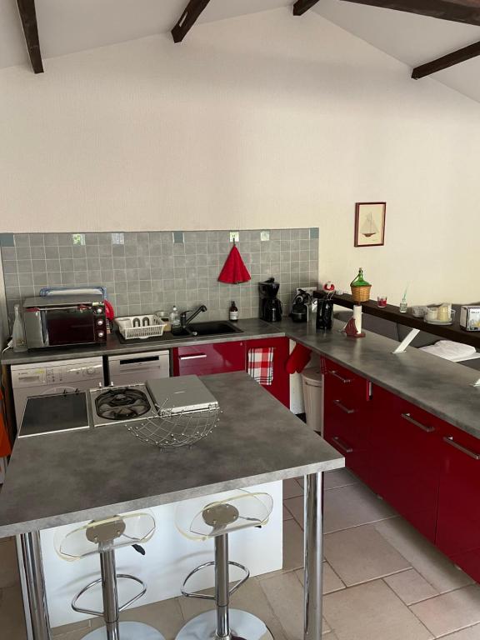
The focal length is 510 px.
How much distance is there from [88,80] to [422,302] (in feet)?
11.2

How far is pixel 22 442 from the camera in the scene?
6.39 feet

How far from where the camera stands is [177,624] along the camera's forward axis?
2.28 metres

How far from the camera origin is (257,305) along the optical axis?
440cm

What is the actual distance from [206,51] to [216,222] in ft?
4.14

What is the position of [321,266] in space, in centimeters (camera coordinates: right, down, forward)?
(71, -47, 450)

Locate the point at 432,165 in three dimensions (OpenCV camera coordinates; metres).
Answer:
(1.74, -1.39, 4.62)

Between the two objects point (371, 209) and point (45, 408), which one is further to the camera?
point (371, 209)

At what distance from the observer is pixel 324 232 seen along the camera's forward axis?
4.43 meters

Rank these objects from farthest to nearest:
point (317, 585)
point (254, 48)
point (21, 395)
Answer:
1. point (254, 48)
2. point (21, 395)
3. point (317, 585)

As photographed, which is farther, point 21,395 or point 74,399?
point 21,395

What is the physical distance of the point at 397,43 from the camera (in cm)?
409

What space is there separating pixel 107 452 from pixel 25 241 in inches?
92.3

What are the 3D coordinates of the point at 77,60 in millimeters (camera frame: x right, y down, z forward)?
(-1132, -1813, 3582)

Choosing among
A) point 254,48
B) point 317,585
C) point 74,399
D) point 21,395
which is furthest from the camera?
point 254,48

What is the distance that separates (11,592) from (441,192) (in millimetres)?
4451

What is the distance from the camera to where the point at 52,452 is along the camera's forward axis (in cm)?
186

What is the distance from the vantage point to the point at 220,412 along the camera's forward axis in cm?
220

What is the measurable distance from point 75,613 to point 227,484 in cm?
120

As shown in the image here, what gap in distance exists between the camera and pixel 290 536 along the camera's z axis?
2.88 metres

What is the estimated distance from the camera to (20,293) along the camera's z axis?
3.73 meters

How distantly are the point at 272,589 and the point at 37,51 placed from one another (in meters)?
3.24
